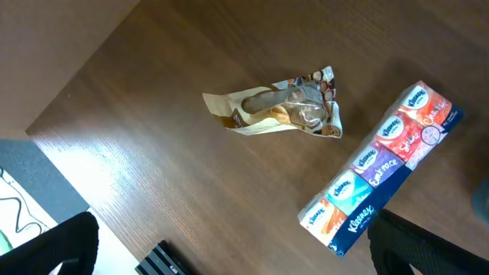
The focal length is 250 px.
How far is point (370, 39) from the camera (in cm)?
41.9
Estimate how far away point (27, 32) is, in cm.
36.9
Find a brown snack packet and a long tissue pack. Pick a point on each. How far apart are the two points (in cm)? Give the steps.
Brown snack packet: pixel (294, 104), depth ≈ 37.6 cm
Long tissue pack: pixel (422, 117), depth ≈ 34.0 cm
Gap across the image ≈ 17.2 cm
Depth gap = 37.6 - 34.0 = 3.6 cm
Distance = √(gap across the image² + depth gap²) = √(17.2² + 3.6²) = 17.6 cm
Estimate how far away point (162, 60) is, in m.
0.466
